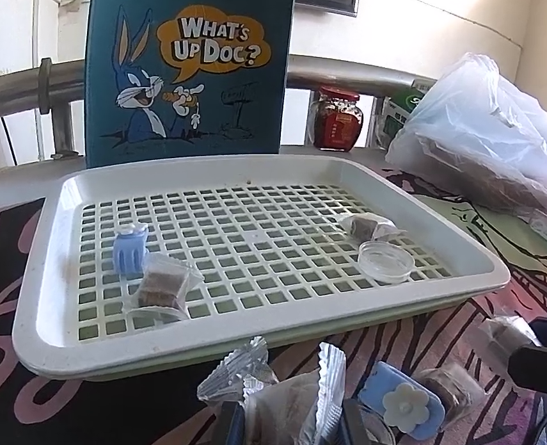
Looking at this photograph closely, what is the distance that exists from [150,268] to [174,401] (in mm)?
79

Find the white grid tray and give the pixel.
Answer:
(53,331)

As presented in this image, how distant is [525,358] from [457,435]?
62 millimetres

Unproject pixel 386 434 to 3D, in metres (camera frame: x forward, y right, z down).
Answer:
(0.155, 0.052, 0.095)

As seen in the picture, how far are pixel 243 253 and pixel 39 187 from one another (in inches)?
11.45

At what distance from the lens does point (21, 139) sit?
0.68 metres

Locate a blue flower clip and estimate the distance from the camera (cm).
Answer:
[402, 408], 15.3 cm

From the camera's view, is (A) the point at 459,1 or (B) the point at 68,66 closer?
(B) the point at 68,66

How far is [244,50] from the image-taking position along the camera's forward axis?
1.572 ft

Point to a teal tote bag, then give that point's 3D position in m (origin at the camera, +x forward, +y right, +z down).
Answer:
(187, 56), at (0.460, -0.106, -0.215)

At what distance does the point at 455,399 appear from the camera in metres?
0.16

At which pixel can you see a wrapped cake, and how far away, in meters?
(450, 388), 0.169 meters

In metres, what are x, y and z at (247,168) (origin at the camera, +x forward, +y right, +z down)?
(0.402, -0.026, -0.056)

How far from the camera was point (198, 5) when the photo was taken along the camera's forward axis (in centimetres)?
43.8

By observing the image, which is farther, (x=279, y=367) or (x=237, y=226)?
(x=237, y=226)

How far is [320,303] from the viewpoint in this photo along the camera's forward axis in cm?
18.8

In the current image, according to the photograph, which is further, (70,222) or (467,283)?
(70,222)

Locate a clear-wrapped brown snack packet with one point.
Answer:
(283, 427)

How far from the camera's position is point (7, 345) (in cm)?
18.4

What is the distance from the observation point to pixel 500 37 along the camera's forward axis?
2017 millimetres

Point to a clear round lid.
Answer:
[386,260]

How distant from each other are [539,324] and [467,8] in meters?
2.38

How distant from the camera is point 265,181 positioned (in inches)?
16.15
